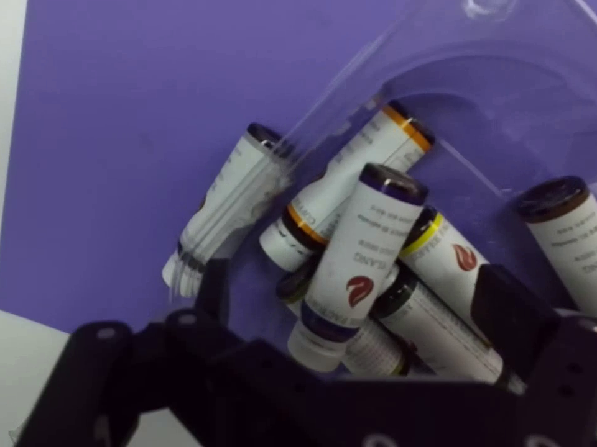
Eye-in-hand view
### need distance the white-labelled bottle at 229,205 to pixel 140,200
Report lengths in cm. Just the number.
5.5

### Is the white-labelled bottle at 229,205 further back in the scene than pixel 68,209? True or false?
false

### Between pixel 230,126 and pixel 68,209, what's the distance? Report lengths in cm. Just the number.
9.1

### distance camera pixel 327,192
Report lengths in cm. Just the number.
17.3

